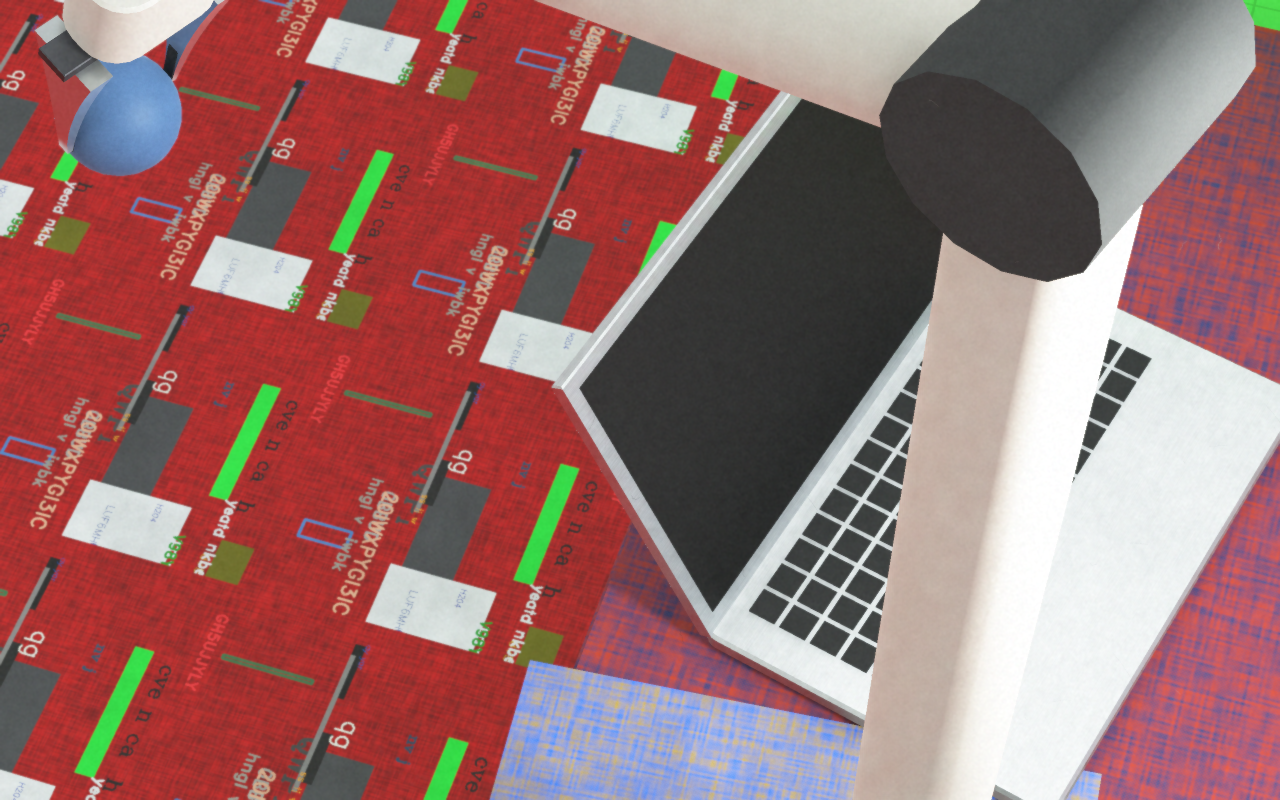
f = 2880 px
(1) Of the ball at (130, 120) and the laptop at (810, 428), which one is farther from the camera?
A) the ball
B) the laptop
Solution: B) the laptop
(2) Check: the spot at pixel (1106, 548) nearer than 4 ft to camera?
A) No
B) Yes
Solution: A) No
(3) what's the gap in depth from the spot at pixel (883, 214) to the spot at pixel (668, 223)
A) 7.9 ft
B) 3.6 ft
Solution: B) 3.6 ft
(4) Depth to the spot at pixel (23, 599), please.
A) 14.6 ft
B) 8.2 ft
Solution: B) 8.2 ft
